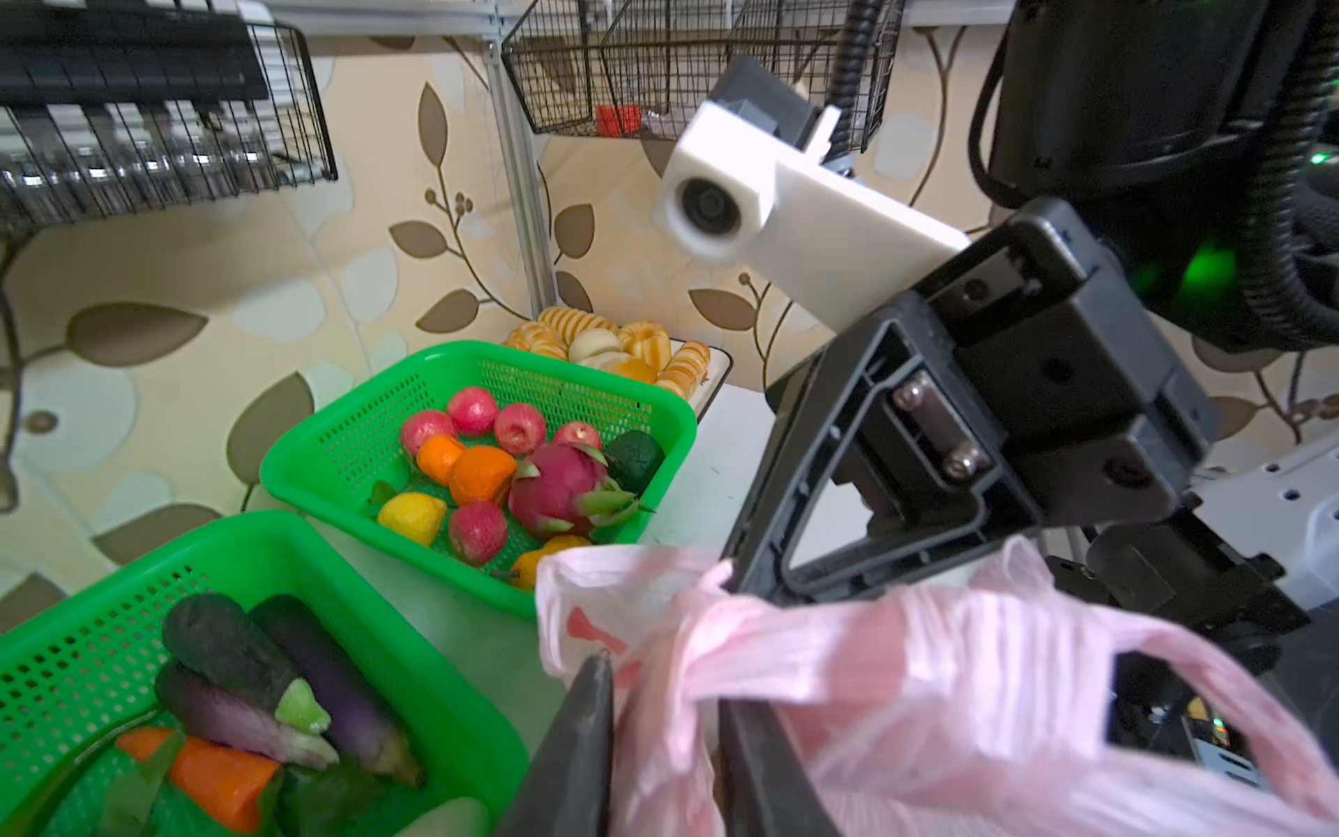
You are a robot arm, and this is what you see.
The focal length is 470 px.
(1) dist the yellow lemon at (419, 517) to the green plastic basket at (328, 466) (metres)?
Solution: 0.129m
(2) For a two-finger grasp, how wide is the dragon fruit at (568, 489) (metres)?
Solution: 0.090m
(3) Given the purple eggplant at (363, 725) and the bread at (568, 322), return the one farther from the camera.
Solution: The bread
